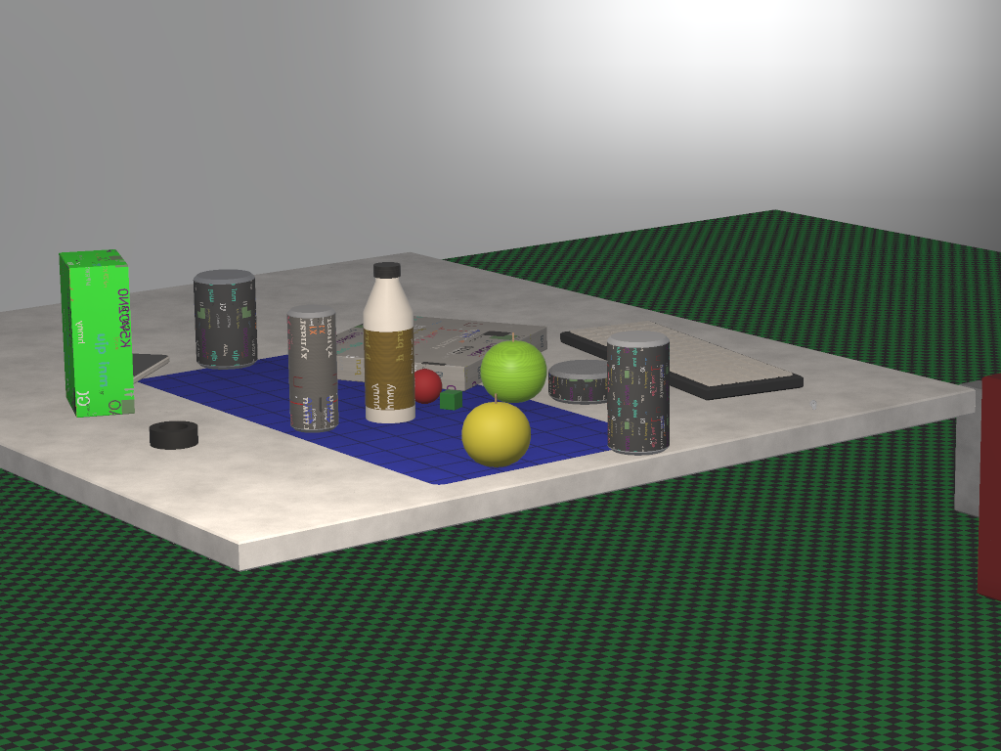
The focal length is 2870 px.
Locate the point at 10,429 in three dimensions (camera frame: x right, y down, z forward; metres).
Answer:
(-0.543, 0.060, 3.179)

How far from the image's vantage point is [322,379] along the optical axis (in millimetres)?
3128

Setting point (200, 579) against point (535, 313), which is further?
point (200, 579)

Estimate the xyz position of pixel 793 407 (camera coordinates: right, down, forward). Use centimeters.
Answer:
(32.9, 3.6, 322.6)

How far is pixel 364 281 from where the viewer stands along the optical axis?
13.068ft

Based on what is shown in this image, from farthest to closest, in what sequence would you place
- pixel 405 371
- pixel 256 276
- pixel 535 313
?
1. pixel 256 276
2. pixel 535 313
3. pixel 405 371

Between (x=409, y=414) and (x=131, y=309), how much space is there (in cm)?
75.1

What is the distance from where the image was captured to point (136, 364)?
3454mm

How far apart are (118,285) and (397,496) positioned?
508 mm

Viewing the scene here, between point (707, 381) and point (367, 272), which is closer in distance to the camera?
point (707, 381)

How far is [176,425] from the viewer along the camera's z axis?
3.118 m

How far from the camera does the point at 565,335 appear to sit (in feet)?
11.676

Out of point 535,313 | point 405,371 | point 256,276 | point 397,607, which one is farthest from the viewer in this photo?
point 397,607

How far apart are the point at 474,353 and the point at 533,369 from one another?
0.168 meters

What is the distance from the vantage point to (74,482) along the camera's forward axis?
299.0 centimetres

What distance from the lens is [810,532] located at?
5.749 meters

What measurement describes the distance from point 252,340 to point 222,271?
94mm

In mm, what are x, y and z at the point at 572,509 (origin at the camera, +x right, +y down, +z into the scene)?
(149, 278, 5938)

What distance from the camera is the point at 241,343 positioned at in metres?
3.451

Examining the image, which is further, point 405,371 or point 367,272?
point 367,272

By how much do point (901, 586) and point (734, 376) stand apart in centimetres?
217.8

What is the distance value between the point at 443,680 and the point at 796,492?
137.7 cm

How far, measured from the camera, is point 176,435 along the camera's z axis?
3.078m
